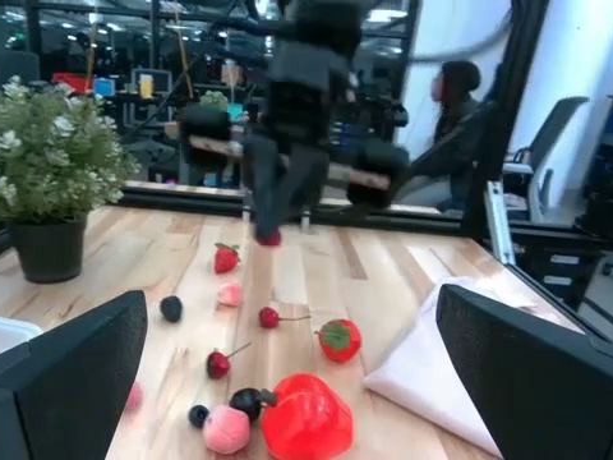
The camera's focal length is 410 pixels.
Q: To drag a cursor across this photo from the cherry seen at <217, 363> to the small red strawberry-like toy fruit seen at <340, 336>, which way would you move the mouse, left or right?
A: right
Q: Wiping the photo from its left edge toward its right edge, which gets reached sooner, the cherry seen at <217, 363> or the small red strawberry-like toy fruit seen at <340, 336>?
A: the cherry
